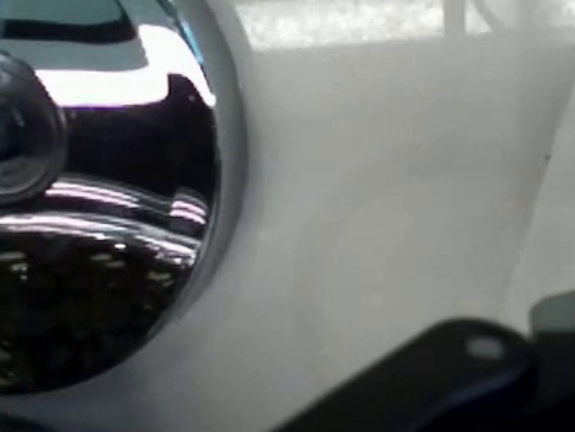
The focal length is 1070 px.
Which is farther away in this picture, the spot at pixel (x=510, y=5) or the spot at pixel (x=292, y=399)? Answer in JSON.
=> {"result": "spot at pixel (x=292, y=399)"}
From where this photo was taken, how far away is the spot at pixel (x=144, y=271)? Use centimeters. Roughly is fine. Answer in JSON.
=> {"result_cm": 26}
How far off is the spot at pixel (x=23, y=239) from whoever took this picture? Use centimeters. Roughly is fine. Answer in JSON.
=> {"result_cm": 27}
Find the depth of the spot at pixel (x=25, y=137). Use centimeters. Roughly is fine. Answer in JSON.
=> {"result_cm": 26}
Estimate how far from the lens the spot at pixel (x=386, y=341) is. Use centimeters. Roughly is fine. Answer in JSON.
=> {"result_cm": 26}
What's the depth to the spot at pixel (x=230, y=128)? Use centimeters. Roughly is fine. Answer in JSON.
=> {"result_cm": 25}
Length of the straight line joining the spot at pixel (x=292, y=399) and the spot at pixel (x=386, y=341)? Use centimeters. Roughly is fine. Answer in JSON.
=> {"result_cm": 3}
